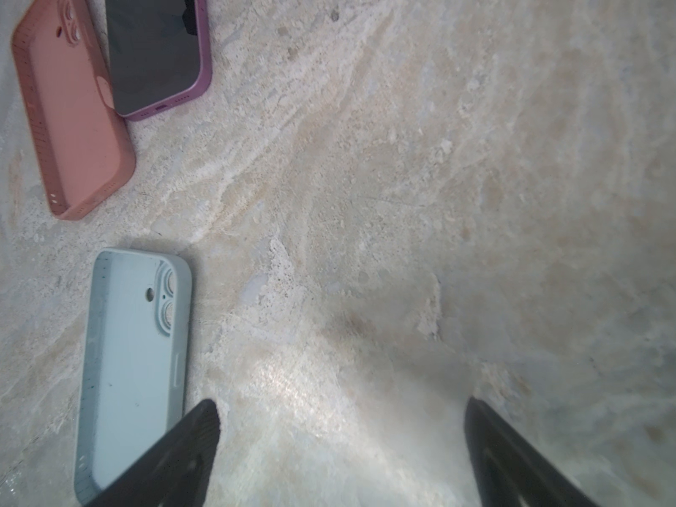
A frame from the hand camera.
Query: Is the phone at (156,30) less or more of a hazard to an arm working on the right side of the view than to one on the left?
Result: less
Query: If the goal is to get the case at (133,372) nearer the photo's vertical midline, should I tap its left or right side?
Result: left
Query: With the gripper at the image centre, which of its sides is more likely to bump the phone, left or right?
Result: left
